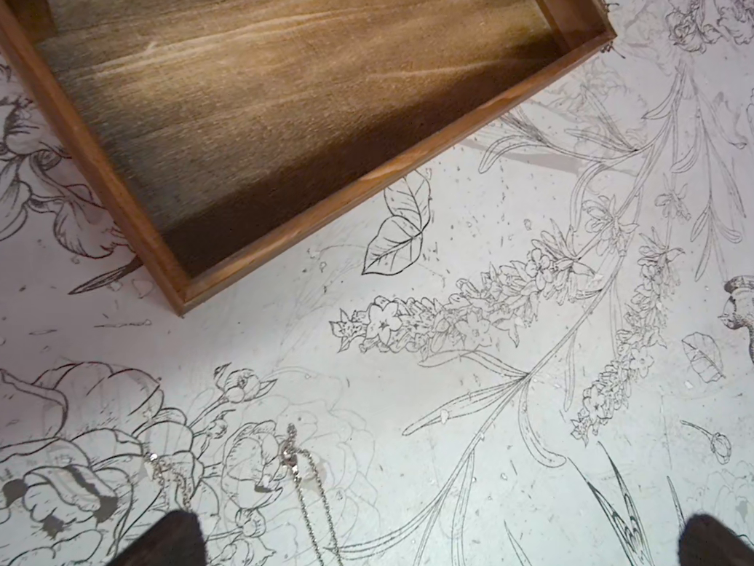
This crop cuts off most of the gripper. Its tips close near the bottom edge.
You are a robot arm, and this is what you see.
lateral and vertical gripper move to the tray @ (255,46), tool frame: Left by 92mm, up by 68mm
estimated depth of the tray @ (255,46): 241mm
